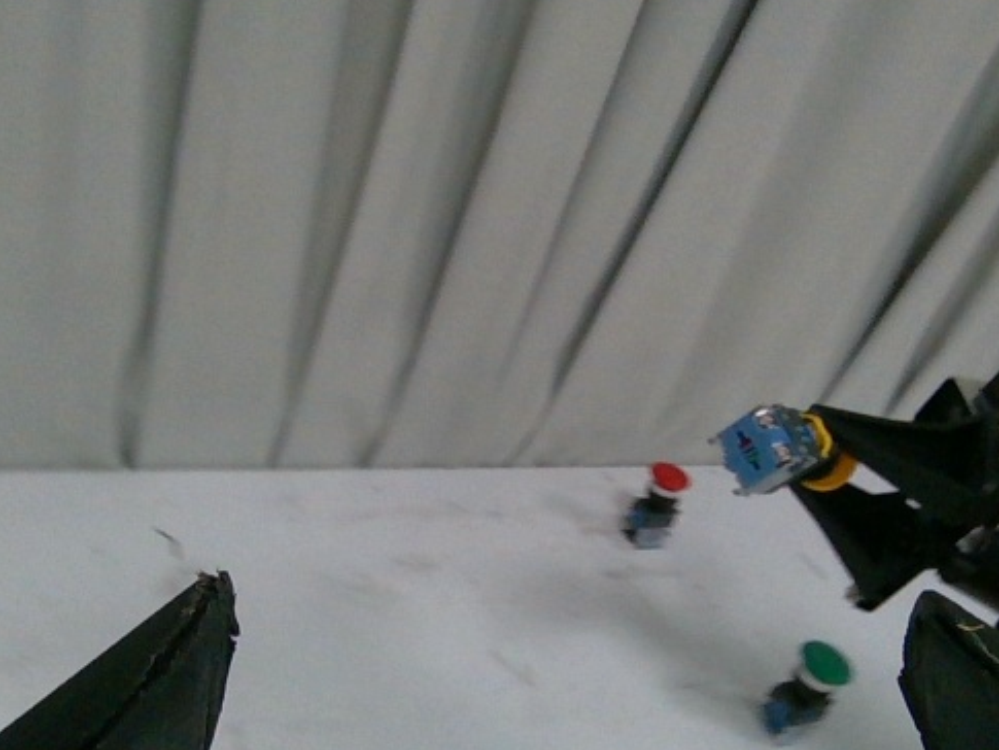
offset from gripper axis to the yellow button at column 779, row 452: 0.119 meters to the right, 0.125 meters down.
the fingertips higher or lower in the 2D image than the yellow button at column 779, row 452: Lower.
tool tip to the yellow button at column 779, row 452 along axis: 0.223 meters.
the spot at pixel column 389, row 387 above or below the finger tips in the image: Above.
